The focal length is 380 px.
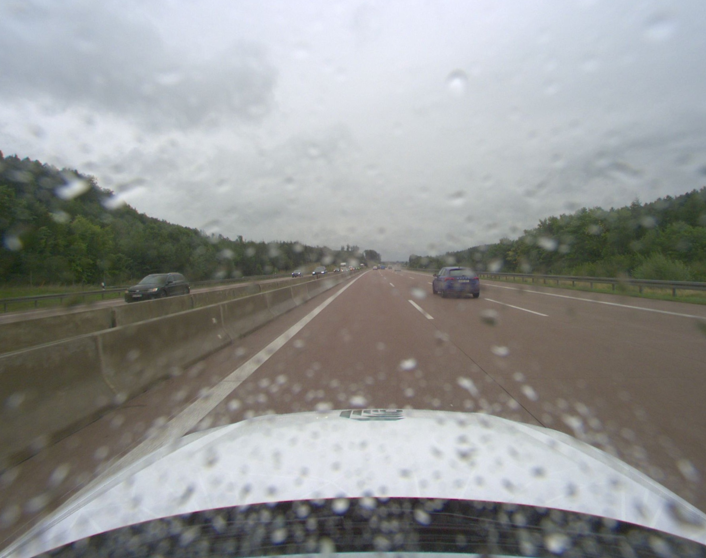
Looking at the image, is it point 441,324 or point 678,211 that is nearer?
point 441,324

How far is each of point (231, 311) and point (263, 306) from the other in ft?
7.76

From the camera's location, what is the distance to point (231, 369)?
5.88 metres

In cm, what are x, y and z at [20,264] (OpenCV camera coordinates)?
(-3294, -149, 3937)

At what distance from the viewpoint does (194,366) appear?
6.03 metres

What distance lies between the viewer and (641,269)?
25.1 meters

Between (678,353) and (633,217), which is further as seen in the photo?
(633,217)

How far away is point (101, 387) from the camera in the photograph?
4.29 meters

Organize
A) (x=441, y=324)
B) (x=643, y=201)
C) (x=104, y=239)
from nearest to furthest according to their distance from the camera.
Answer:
(x=441, y=324), (x=104, y=239), (x=643, y=201)

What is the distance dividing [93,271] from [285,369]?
54.9 metres

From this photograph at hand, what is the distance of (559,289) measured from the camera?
2176 cm

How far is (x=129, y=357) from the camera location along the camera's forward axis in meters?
4.99

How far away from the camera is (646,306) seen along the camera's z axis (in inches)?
513

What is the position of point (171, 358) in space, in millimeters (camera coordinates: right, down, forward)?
(-2618, 1126, 5733)

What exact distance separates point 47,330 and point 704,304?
61.0ft

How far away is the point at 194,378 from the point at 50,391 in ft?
6.03

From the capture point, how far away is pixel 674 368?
545cm

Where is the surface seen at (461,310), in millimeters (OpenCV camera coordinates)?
(3697, 1020, 12982)

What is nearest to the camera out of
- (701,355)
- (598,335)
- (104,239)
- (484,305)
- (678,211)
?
(701,355)

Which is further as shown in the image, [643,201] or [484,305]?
[643,201]

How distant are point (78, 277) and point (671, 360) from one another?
59.4m

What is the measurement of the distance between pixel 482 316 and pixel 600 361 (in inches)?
206

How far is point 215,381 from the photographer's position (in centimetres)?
521
